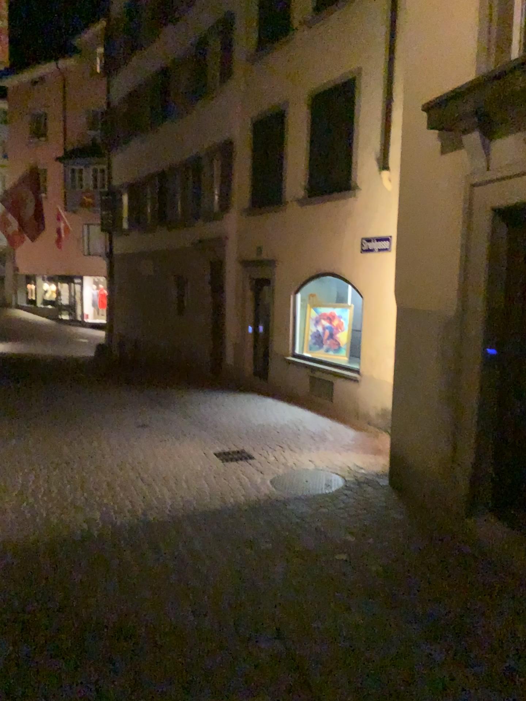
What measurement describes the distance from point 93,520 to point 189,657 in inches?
77.2

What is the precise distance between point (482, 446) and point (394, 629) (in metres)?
1.91

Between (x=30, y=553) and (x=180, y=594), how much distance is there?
1169mm

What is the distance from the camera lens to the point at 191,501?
15.9 feet

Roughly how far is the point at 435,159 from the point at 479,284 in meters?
1.12

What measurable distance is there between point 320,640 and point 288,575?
2.44 feet

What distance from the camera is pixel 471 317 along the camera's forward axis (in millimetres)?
4426

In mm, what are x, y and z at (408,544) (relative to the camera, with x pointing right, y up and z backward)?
(1023, -1414, -4098)

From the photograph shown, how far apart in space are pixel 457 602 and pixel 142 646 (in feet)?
5.72

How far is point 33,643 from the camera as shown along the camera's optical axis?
9.36 feet

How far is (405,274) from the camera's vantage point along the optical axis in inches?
193

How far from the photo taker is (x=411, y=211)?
487 centimetres

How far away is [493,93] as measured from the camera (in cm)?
373

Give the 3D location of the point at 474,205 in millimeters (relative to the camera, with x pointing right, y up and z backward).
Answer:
(1558, 1010, -4305)

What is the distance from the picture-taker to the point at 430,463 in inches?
190

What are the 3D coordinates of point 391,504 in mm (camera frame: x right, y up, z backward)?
(1094, -1358, -4938)

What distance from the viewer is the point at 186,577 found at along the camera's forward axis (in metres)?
3.58

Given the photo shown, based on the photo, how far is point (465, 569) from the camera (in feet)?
12.2
